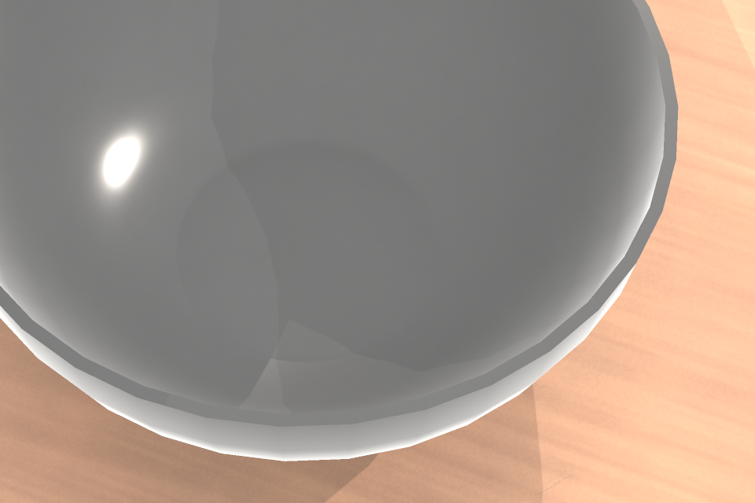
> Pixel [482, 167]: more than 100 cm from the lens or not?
no
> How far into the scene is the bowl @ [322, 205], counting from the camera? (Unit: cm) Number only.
46.6
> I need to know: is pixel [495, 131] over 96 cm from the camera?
no
